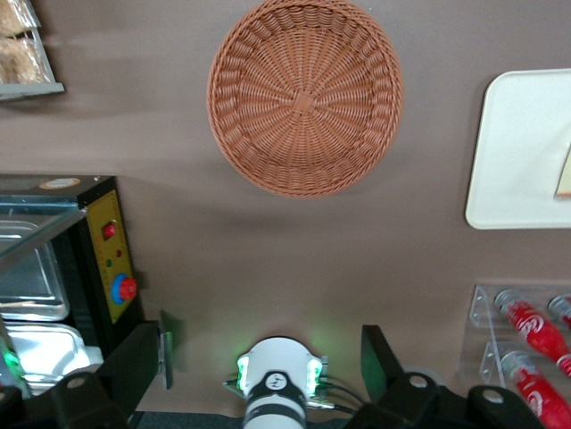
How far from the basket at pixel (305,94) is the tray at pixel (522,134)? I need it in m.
0.365
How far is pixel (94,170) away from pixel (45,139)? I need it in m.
0.094
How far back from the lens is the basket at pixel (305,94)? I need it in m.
0.553
